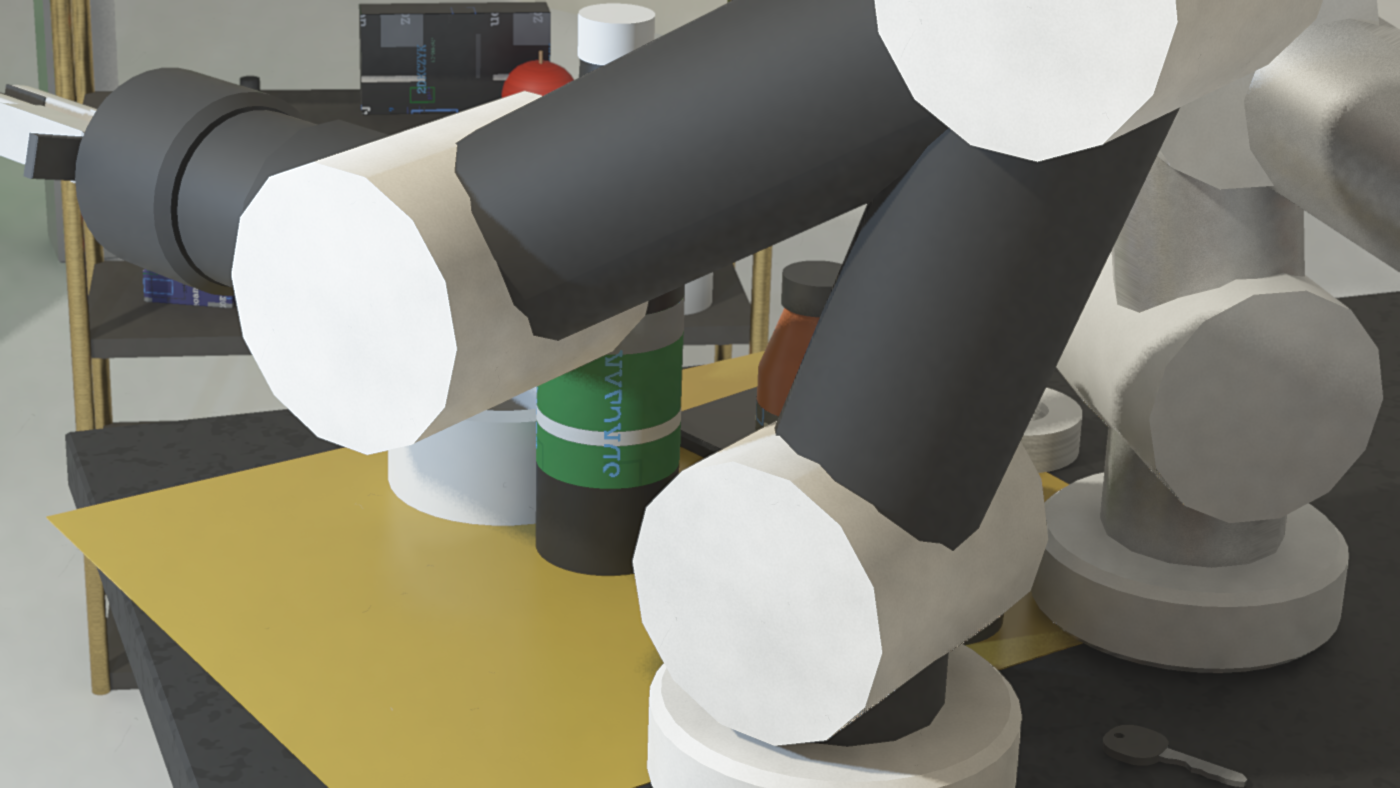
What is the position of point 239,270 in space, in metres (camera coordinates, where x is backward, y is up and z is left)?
(-0.953, 0.042, 0.158)

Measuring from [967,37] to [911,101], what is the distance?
3.6 centimetres

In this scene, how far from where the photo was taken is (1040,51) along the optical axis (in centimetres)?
79.9

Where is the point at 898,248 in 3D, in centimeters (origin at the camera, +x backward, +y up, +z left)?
(-87.1, 4.6, -6.2)

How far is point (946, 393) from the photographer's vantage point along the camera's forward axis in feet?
2.90

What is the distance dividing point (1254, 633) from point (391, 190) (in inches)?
15.52

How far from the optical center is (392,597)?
1124 millimetres

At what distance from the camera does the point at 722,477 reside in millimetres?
919

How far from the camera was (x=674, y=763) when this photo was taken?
96.4cm

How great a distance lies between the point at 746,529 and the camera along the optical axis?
920mm

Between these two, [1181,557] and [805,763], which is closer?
[805,763]

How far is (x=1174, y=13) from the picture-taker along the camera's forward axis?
2.526ft

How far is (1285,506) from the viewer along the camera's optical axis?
3.517ft

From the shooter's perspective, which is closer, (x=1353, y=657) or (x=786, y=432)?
(x=786, y=432)

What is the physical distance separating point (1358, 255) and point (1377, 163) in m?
2.71

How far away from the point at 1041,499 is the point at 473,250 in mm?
223

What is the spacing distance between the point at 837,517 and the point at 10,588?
186.5 cm

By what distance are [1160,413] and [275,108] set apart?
353 mm

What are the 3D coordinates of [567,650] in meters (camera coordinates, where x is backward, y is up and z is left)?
(-1.087, -0.101, 0.052)

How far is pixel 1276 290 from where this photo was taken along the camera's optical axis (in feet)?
3.40

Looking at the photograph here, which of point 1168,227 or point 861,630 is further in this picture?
point 1168,227
